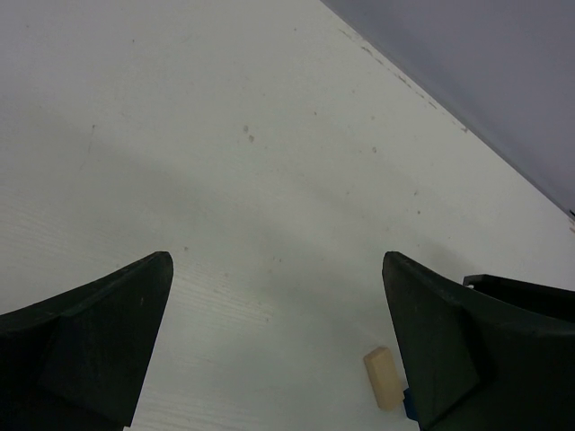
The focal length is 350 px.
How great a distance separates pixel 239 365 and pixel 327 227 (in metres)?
0.170

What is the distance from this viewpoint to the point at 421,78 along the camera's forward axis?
0.557m

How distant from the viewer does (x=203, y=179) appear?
0.324m

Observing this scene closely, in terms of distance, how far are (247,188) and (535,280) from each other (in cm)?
58.4

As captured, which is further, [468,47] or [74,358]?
[468,47]

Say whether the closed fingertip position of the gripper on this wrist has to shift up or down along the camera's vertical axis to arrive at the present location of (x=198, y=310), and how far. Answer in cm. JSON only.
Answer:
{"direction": "down", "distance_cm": 5.4}

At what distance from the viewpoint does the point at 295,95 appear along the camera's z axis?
406 millimetres

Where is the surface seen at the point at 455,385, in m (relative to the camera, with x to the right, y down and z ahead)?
(0.036, 0.037, 0.076)

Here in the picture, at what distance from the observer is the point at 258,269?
336 mm

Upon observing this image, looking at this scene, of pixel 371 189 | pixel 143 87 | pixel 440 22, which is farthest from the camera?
pixel 440 22

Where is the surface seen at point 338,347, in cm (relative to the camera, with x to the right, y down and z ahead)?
(4.7, 13.5, 36.6)

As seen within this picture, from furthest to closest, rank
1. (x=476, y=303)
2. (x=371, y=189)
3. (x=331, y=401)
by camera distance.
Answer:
(x=371, y=189) > (x=331, y=401) > (x=476, y=303)

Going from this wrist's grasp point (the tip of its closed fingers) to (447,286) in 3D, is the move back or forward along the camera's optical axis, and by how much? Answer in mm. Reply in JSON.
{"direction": "back", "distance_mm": 53}

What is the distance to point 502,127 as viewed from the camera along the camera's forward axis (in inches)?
24.47

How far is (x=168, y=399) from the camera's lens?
0.269m

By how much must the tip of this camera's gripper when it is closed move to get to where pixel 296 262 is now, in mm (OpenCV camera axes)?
(11, 21, 213)

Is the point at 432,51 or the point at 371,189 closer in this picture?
the point at 371,189

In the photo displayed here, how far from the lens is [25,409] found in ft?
0.247

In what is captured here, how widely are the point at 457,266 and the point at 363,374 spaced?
9.30 inches

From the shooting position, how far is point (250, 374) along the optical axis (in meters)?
0.309

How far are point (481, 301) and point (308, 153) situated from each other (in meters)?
0.330

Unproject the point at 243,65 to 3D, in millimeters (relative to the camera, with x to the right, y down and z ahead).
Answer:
(-54, -165, 375)

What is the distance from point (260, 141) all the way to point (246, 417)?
262 mm

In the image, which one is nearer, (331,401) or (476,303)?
(476,303)

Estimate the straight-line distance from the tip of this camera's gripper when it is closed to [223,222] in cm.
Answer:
18.8

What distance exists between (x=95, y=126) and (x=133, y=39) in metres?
0.094

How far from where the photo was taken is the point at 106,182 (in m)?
0.278
